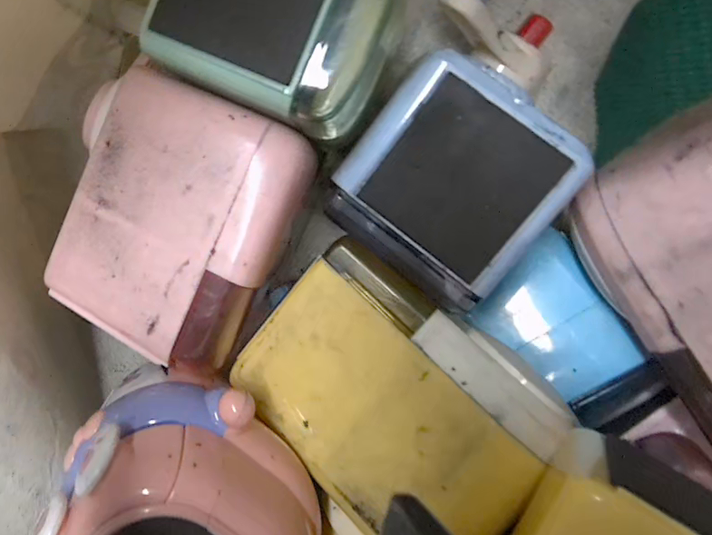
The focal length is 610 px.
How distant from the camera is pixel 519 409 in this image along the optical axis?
0.617 ft

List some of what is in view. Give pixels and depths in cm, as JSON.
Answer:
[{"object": "yellow sharpener", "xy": [373, 414], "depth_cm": 18.9}]

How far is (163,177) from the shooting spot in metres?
0.172

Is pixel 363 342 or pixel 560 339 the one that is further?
pixel 560 339

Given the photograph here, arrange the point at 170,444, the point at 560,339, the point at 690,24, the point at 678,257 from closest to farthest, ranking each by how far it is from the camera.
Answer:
the point at 170,444, the point at 690,24, the point at 678,257, the point at 560,339

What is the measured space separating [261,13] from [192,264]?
69 millimetres

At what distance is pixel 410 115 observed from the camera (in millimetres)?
181

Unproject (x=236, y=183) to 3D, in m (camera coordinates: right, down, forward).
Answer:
(-0.034, -0.023, 0.171)

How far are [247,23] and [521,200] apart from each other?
0.277 feet

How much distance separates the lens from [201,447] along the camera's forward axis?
0.524ft

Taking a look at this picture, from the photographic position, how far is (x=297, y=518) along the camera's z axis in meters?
0.170

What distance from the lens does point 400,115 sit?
181 millimetres

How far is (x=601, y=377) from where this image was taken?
0.232m

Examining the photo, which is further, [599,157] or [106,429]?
[599,157]

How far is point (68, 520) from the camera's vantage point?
150mm

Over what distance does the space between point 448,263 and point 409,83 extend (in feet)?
0.159

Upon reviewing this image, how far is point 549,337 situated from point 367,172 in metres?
0.086

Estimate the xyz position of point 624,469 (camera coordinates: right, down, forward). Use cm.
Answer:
(5.4, 4.0, 16.3)
